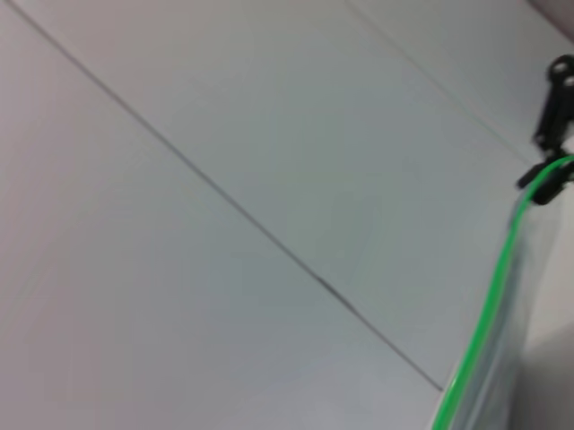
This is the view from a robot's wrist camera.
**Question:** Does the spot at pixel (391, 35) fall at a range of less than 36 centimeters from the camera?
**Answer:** no

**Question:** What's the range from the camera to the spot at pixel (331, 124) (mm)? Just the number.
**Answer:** 652

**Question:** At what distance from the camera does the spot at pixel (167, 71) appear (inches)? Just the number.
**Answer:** 23.2

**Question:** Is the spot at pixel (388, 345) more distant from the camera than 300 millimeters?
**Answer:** yes

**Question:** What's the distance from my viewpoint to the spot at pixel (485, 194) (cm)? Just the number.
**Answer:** 70.5

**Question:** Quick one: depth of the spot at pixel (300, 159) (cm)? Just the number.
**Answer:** 61.6

